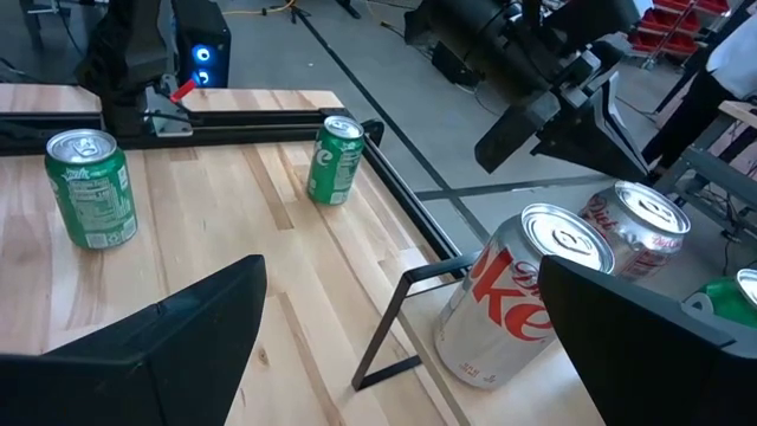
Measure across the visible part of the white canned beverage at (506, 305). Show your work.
True size ~ 12.8 cm
Endpoints: (451, 371), (579, 219)
Size in pixels = sqrt((579 - 451)**2 + (371 - 219)**2) = 199 px
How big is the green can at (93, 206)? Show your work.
True size ~ 12.4 cm
Endpoints: (78, 130), (102, 247)
Size in pixels = sqrt((102 - 78)**2 + (247 - 130)**2) = 119 px
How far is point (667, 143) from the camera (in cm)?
244.5
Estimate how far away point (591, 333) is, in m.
0.09
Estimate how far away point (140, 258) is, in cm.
42.7
